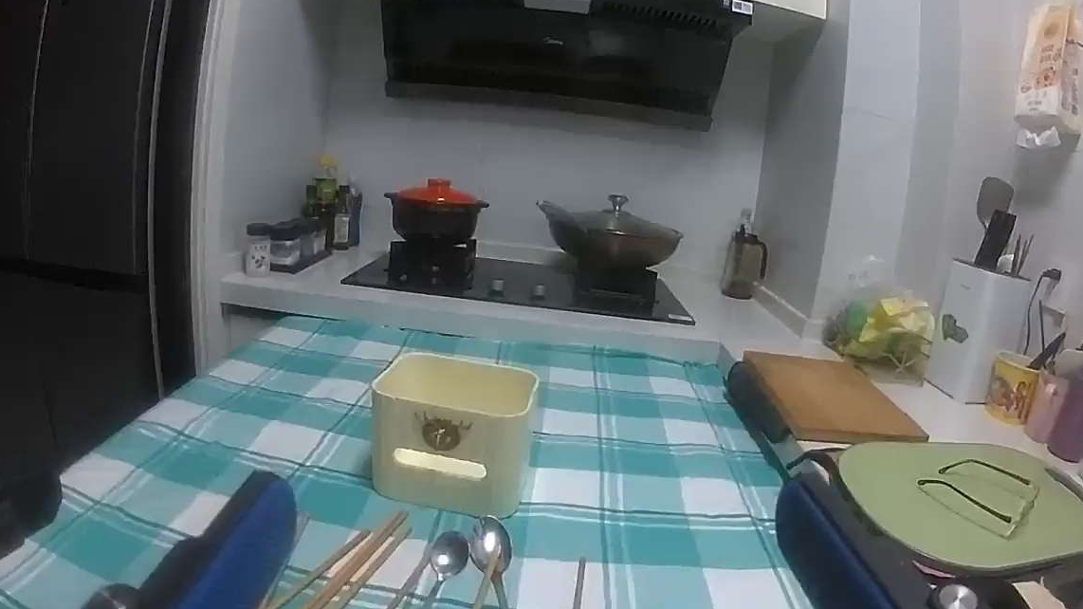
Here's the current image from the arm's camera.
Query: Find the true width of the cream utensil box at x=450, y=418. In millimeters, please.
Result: 161 mm
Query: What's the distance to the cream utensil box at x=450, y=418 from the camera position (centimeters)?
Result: 54.9 cm
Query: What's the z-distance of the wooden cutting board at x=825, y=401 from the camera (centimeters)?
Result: 76.2 cm
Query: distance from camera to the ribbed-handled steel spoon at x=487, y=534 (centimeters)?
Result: 51.6 cm
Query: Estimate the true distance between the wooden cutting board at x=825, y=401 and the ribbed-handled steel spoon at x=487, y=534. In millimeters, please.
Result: 532 mm
